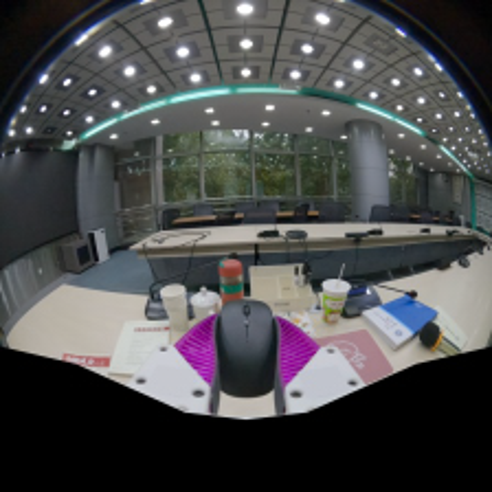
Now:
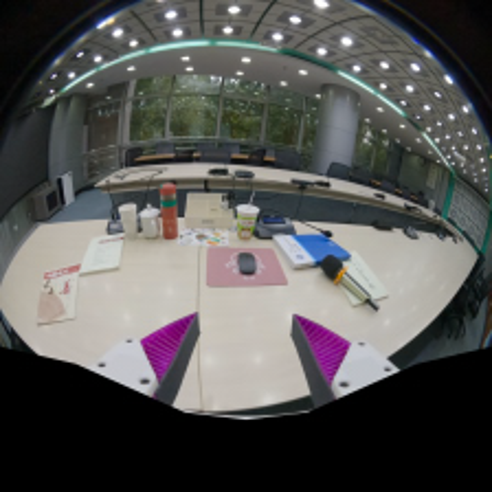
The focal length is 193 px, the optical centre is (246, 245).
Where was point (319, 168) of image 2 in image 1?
[361, 214]
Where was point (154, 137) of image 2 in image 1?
[189, 198]
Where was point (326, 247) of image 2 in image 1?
[416, 310]
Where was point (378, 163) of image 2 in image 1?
[410, 195]
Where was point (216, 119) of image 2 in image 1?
[250, 177]
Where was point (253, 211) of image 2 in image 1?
[343, 290]
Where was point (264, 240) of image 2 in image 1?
[352, 319]
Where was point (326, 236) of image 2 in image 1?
[411, 297]
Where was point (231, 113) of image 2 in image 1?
[262, 169]
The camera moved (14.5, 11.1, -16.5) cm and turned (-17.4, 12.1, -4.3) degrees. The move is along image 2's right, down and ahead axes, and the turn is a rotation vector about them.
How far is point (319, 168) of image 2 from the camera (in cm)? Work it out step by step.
In image 1: (361, 214)
Lens distortion: too large to triangulate
Depth by eye ≈ 399.0 cm
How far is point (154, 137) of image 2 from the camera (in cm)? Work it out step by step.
In image 1: (189, 198)
Lens distortion: too large to triangulate
Depth by eye ≈ 413.8 cm
